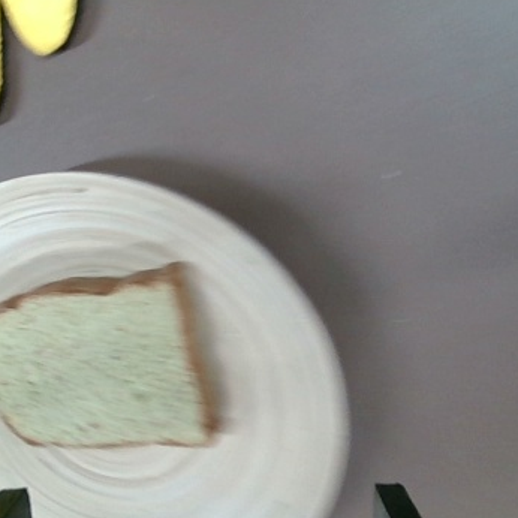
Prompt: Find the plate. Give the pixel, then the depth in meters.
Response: x=276, y=373, 0.34 meters

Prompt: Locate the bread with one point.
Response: x=96, y=373

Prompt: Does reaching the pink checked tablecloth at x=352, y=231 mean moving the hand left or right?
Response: not in view

